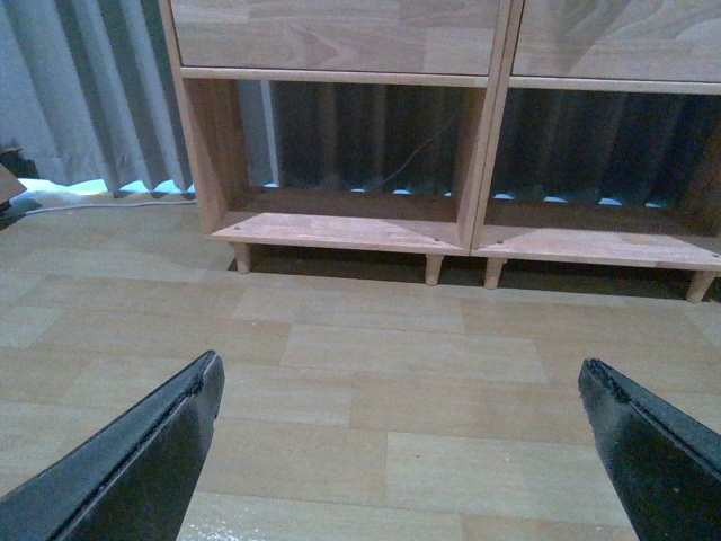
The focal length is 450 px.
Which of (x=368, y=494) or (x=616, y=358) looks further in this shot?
(x=616, y=358)

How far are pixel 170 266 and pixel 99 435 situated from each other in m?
1.116

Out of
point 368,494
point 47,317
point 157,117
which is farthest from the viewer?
point 157,117

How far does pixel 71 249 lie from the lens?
1.166 m

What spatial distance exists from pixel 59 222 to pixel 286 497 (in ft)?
3.691

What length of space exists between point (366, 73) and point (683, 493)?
2.736 feet

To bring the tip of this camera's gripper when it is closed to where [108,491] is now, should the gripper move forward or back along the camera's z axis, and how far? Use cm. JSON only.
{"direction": "back", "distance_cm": 3.8}

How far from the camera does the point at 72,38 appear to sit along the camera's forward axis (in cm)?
121.9

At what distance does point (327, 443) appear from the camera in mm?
687

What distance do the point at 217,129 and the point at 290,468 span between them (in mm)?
741

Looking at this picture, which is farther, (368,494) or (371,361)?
(371,361)

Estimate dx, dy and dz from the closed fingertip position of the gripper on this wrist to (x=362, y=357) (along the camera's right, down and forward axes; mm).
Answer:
(-5, 131, 745)

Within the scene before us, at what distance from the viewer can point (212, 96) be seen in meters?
0.960

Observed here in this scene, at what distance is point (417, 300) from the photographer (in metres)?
1.003

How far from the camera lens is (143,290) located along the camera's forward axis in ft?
3.346

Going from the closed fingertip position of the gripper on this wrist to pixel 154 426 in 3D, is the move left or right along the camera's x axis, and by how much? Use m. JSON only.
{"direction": "left", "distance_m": 0.043}

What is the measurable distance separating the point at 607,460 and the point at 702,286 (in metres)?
1.161

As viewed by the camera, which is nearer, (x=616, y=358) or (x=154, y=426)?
(x=154, y=426)

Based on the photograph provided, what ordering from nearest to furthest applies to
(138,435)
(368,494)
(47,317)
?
(138,435) < (368,494) < (47,317)

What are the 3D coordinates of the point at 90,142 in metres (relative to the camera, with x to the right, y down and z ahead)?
(-0.827, -0.411, 1.367)

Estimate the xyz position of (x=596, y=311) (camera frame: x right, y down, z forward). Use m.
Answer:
(0.520, 0.077, 0.983)

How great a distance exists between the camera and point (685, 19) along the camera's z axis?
0.718m

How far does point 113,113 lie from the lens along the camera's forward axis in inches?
52.79

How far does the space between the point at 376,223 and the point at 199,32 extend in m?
0.545

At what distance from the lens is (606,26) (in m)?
0.737

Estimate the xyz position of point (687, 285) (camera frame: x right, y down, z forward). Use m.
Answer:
(0.804, 0.023, 1.092)

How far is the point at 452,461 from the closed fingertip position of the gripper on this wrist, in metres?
0.630
